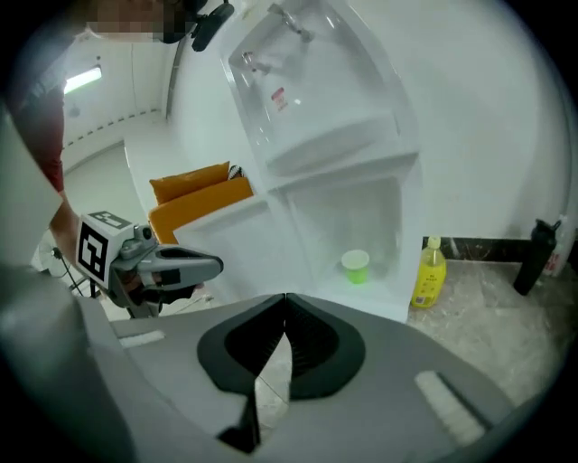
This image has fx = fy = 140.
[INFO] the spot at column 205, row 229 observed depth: 13.7 inches
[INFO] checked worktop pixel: can't see any checked worktop
